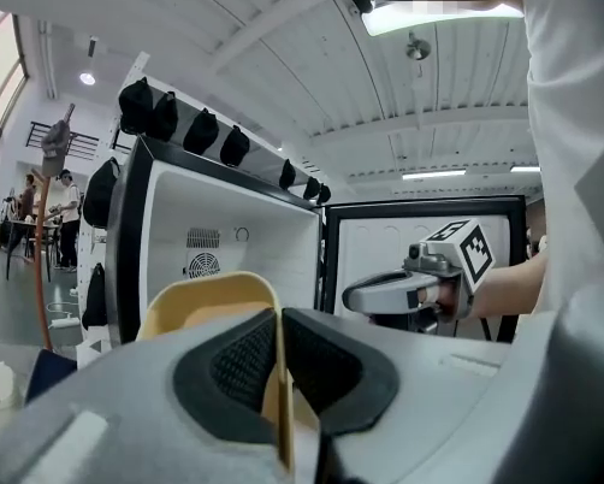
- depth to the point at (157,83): 0.50 m
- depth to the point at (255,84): 1.59 m
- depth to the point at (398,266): 0.34 m
